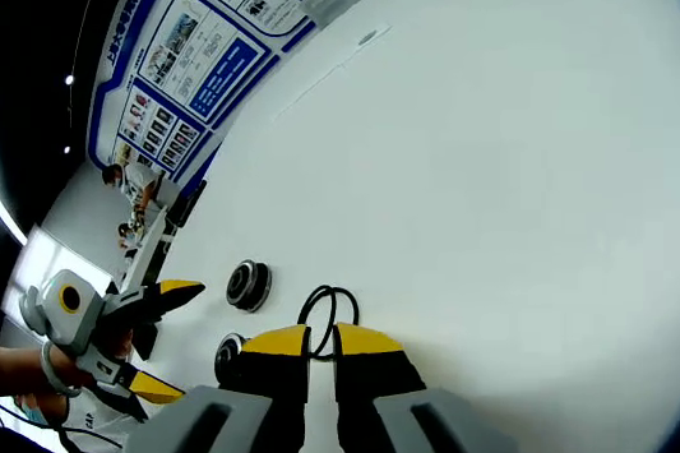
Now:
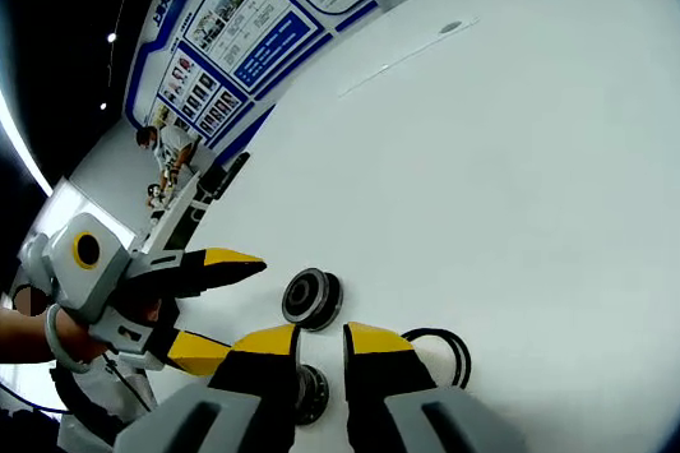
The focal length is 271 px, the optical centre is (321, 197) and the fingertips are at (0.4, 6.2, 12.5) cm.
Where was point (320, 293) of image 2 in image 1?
[250, 278]
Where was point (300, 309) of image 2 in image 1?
[237, 293]
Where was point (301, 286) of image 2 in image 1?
[238, 275]
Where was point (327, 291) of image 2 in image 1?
[255, 275]
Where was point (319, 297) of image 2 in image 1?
[249, 281]
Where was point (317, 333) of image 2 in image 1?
[253, 313]
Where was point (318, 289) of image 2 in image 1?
[249, 274]
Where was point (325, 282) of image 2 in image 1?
[254, 269]
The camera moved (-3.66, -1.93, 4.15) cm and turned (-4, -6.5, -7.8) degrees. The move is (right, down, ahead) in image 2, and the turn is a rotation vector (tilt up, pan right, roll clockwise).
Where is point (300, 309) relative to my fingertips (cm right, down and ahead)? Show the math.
In image 1: (237, 293)
Lens distortion: small
Corrected for the turn = (237, 293) rotated by (4, 6.5, 7.8) degrees = (261, 260)
Shift in y = 260 − 309 = -49 px
Pixels from centre = 260 − 197 = 63 px
Depth = (focal length × move down − pixels from centre × move ahead) ÷ shift = (271 × (-1.93) − 63 × 4.15) ÷ (-49) = (-523.03 − 261.45) ÷ (-49) = -784.48 ÷ (-49) = 16.0 cm
Right of the camera ≈ -1.3 cm
Down from the camera ≈ 7.1 cm
Offset = (right, down, depth) − fingertips = (-1.3, 7.1, 16.0) − (0.4, 6.2, 12.5) = (-1.7, 0.9, 3.5) cm
Between the fingers? no
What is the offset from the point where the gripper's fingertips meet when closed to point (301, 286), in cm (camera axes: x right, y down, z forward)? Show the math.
In image 1: (238, 275)
Lens distortion: small
Corrected for the turn = (238, 275) rotated by (4, 6.5, 7.8) degrees = (264, 244)
Shift in y = 244 − 286 = -42 px
Pixels from centre = 244 − 197 = 47 px
Depth = (focal length × move down − pixels from centre × move ahead) ÷ shift = (271 × (-1.93) − 47 × 4.15) ÷ (-42) = (-523.03 − 195.05) ÷ (-42) = -718.08 ÷ (-42) = 17.1 cm
Right of the camera ≈ -1.3 cm
Down from the camera ≈ 5.8 cm
Offset = (right, down, depth) − fingertips = (-1.3, 5.8, 17.1) − (0.4, 6.2, 12.5) = (-1.7, -0.4, 4.6) cm
Between the fingers? no
